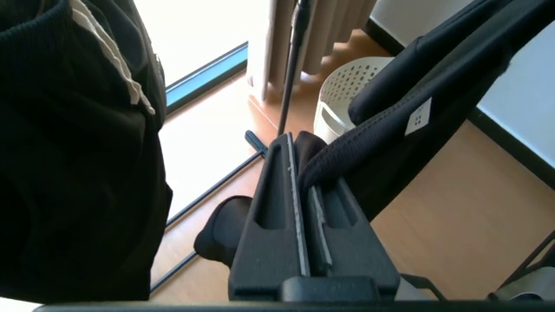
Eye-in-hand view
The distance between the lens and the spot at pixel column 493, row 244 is 1194 mm.
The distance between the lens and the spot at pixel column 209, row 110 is 1421 mm.
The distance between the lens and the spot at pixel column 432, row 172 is 1325 mm.
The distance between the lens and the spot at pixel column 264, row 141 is 1358 mm.
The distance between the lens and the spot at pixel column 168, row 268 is 1115 mm.
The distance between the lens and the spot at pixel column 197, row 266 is 1135 mm.
